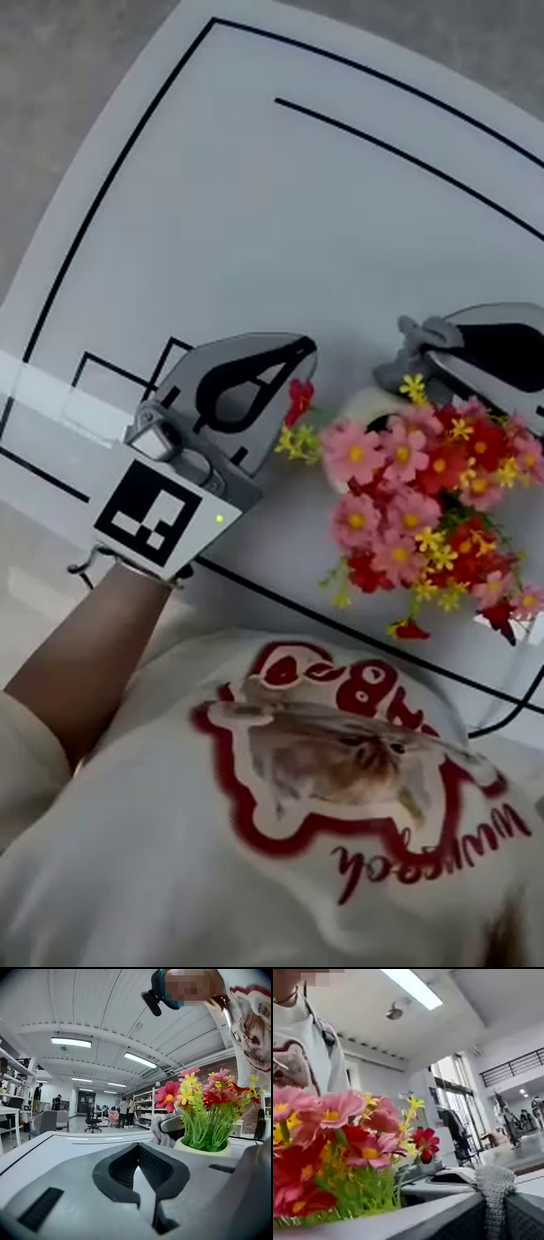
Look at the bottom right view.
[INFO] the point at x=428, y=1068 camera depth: 5.25 m.
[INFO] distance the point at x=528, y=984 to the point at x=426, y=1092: 3.32 m.
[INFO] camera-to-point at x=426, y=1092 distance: 4.85 m.
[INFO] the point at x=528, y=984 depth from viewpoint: 2.28 m.
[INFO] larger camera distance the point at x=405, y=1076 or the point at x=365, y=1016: The point at x=405, y=1076.
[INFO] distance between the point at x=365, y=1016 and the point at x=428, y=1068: 2.76 m.
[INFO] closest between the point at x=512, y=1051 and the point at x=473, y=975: The point at x=473, y=975.
